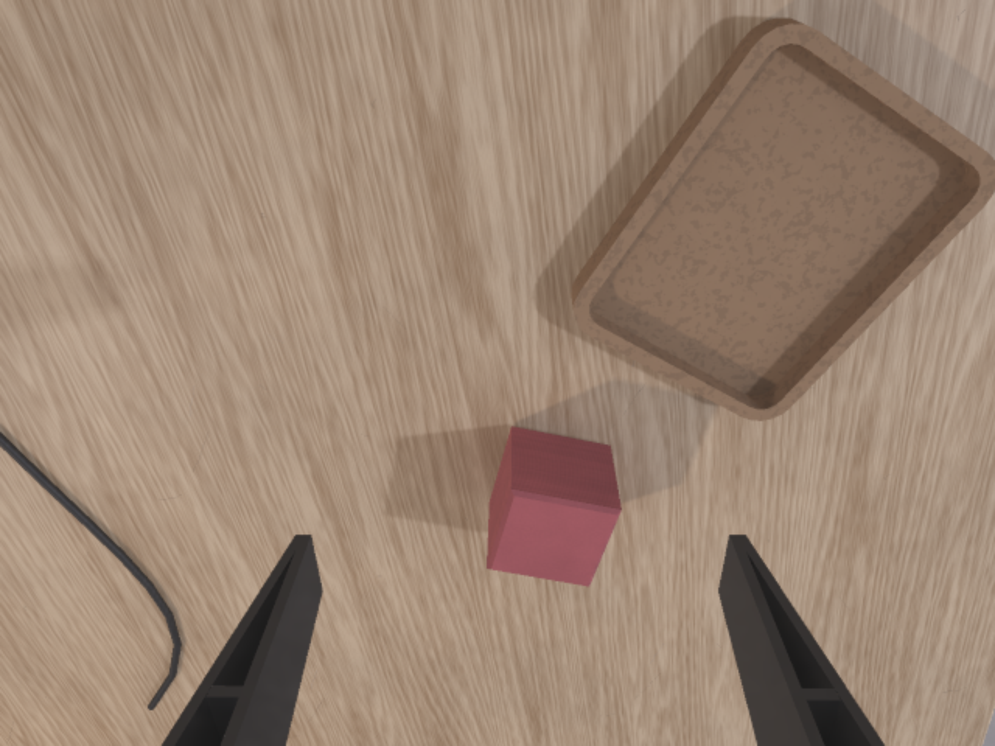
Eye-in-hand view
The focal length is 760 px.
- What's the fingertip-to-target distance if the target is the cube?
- approximately 0.113 m
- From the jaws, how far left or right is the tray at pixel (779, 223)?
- 0.076 m to the right
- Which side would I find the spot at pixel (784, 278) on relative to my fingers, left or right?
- right
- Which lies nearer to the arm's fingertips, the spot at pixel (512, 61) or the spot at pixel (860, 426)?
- the spot at pixel (512, 61)
